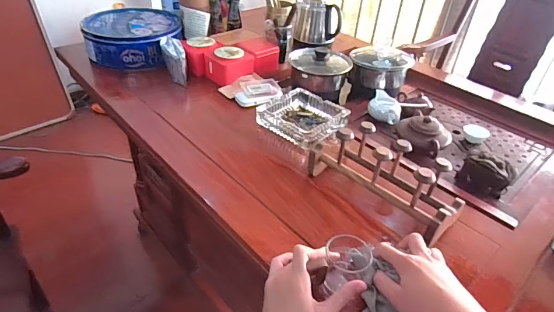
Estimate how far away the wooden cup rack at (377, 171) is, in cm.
60.0
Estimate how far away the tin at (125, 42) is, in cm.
98.7
